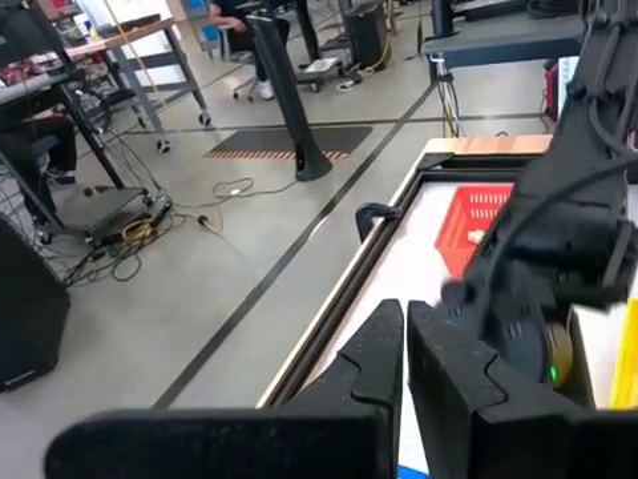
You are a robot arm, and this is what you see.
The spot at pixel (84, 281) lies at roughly 2.74 m from the camera.
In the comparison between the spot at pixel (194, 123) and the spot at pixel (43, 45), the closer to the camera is the spot at pixel (43, 45).
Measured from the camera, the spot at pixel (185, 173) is 3.71 m away.
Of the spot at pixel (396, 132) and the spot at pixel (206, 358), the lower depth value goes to the spot at pixel (206, 358).
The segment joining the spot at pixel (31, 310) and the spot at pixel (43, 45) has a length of 1.58 m.
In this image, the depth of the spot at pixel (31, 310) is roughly 2.19 m.
